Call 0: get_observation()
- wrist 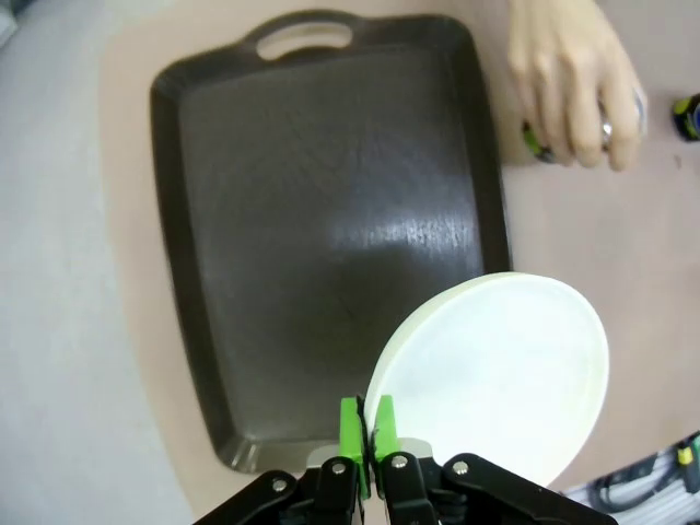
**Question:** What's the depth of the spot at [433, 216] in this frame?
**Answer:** 330 mm.

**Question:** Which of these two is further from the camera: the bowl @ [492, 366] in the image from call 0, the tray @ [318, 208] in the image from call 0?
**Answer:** The tray.

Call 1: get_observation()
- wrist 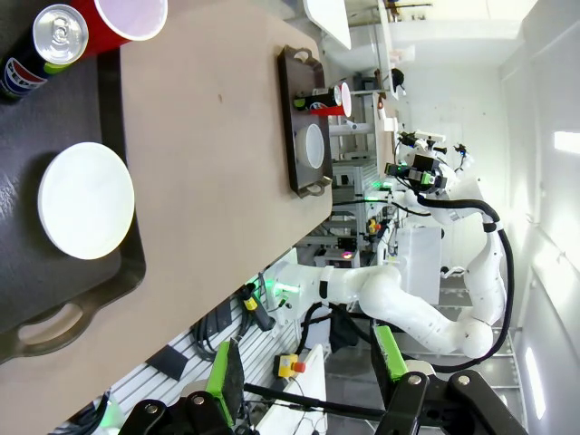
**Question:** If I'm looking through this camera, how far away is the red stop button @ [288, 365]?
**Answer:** 1051 mm.

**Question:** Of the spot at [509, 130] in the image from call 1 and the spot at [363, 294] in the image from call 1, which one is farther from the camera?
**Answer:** The spot at [509, 130] in the image from call 1.

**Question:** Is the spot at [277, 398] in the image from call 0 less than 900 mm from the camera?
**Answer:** Yes.

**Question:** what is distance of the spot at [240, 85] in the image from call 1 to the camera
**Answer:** 599 mm.

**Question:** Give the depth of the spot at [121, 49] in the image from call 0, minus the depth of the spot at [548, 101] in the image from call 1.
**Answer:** -2319 mm.

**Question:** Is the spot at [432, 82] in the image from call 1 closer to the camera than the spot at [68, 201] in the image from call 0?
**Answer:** No.

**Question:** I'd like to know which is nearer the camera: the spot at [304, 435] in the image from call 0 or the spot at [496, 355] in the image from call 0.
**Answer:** The spot at [496, 355] in the image from call 0.

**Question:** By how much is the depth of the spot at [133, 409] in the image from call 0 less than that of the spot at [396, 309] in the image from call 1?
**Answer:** 446 mm.

